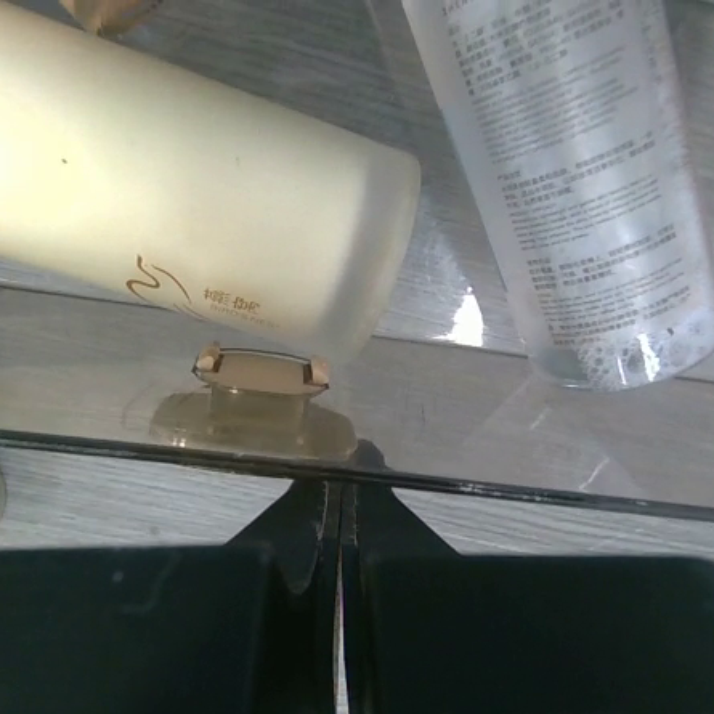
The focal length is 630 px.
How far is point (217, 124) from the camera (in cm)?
10.7
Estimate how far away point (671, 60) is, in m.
0.10
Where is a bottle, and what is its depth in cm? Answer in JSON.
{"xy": [5, 132], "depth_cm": 9.7}
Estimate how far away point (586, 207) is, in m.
0.11
